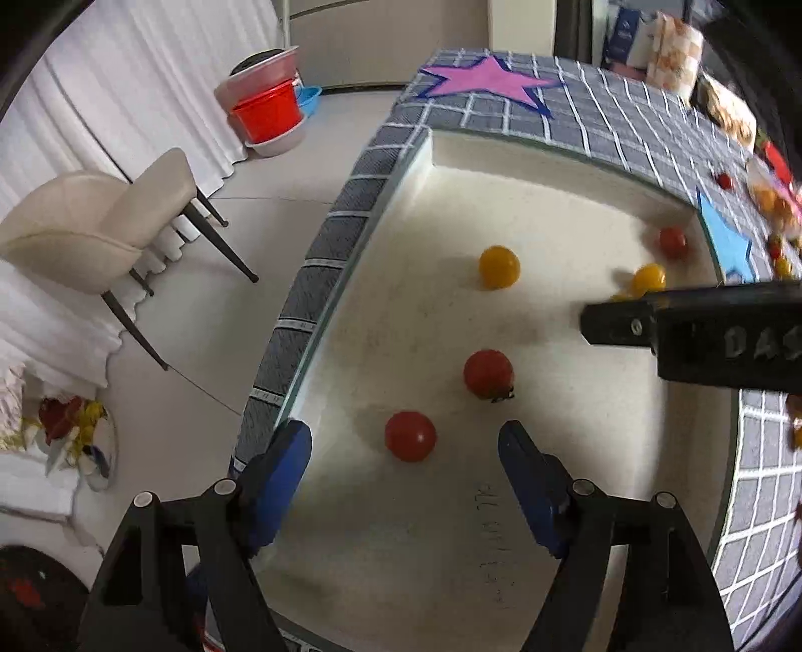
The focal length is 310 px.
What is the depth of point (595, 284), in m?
0.15
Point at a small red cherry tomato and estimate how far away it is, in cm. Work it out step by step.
Pixel: (410, 435)
Opposite edges: (384, 436), (436, 436)
Size in the image = 436 - 384 = 52 px
Real size ≈ 2.1 cm
Depth = focal length × real size / size in the image = 310 × 2.1 / 52 = 12.5 cm
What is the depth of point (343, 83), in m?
1.36
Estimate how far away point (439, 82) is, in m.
0.28
